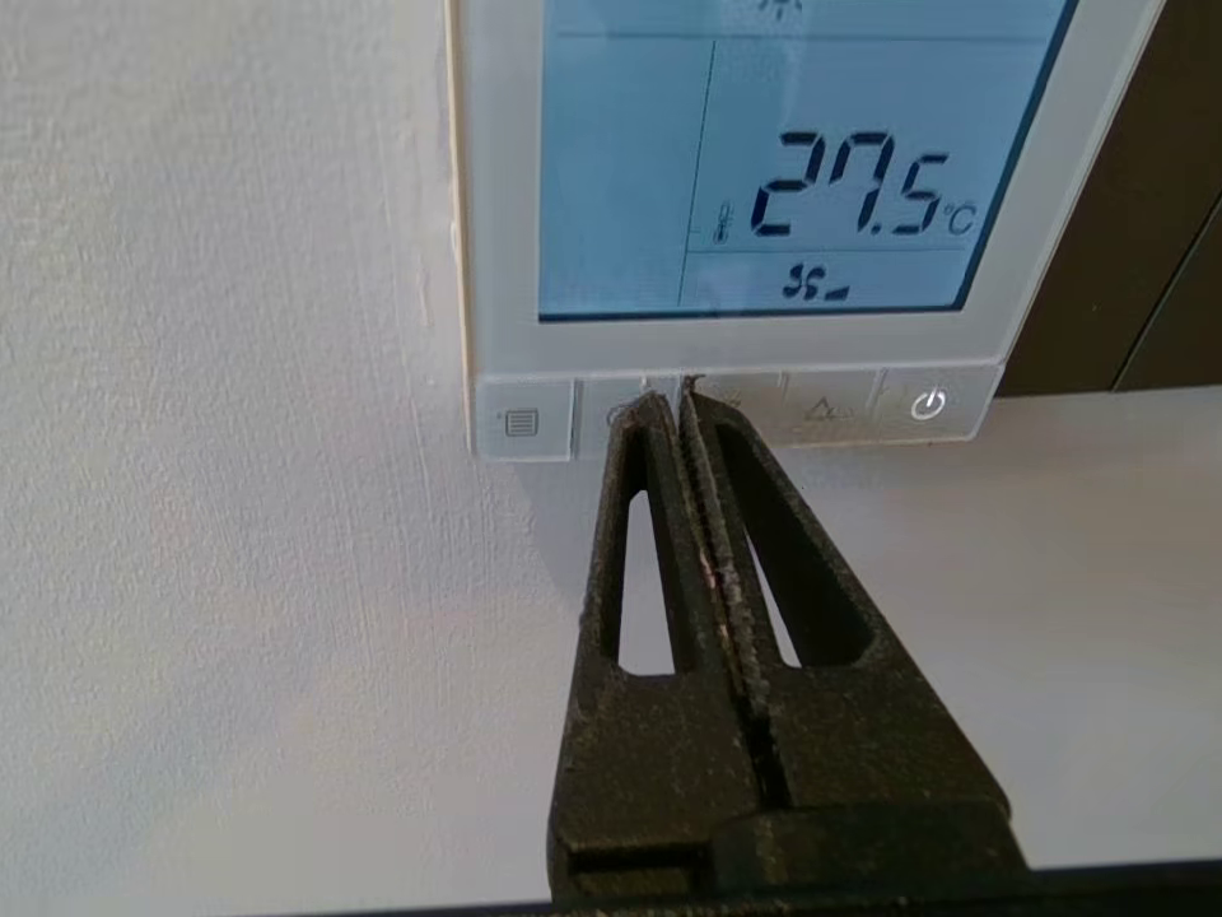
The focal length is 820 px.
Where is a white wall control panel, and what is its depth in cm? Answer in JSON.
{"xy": [494, 191], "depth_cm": 10.8}
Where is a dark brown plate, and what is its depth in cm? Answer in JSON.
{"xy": [1207, 191], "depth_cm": 12.6}
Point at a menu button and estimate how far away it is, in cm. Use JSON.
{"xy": [519, 420], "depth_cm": 13.0}
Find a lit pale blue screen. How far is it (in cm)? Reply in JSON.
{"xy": [761, 153], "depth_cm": 10.9}
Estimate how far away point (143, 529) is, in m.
0.154
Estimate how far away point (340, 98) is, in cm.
11.4
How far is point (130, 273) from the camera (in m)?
0.125
